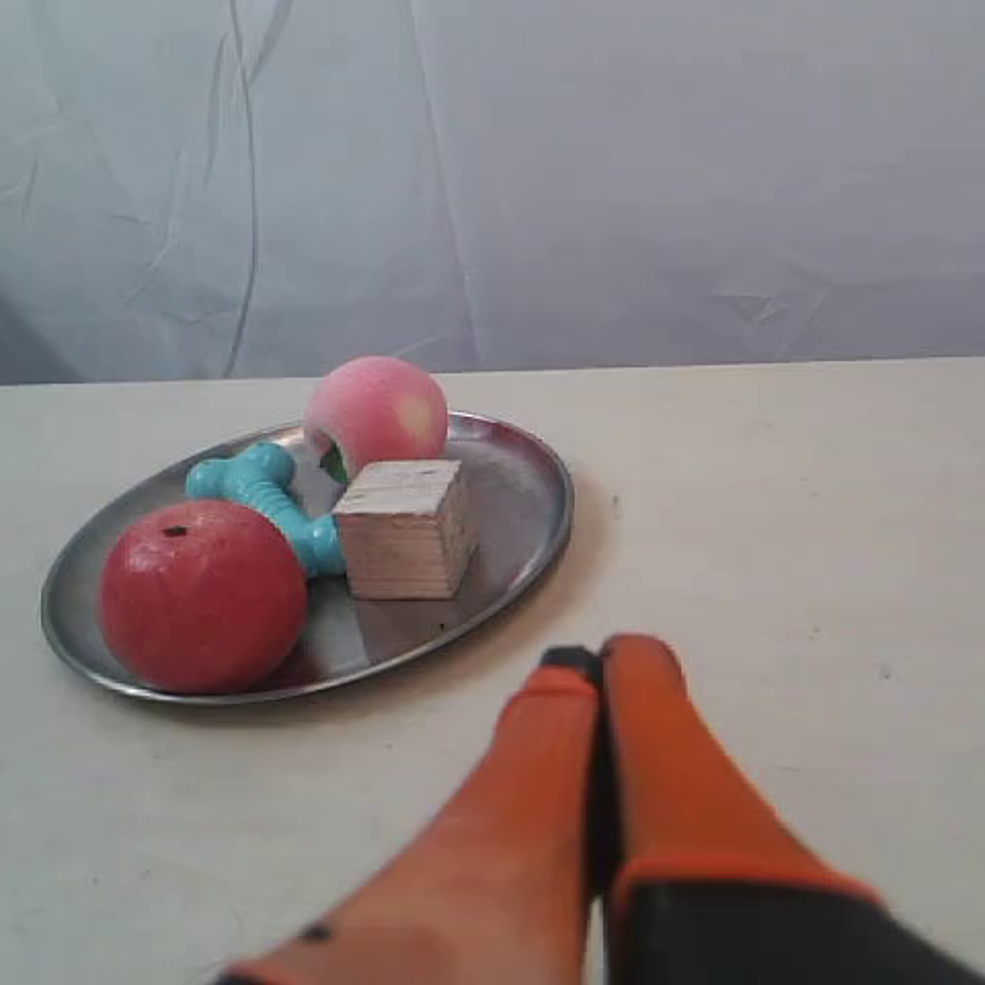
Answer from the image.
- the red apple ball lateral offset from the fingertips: Left by 16.1 cm.
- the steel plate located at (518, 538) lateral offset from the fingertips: Left by 4.2 cm.
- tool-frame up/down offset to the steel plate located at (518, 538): Down by 15.8 cm.
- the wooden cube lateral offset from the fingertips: Left by 9.2 cm.
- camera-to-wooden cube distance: 47.3 cm.
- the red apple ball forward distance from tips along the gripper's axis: 26.6 cm.
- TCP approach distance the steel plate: 38.0 cm.
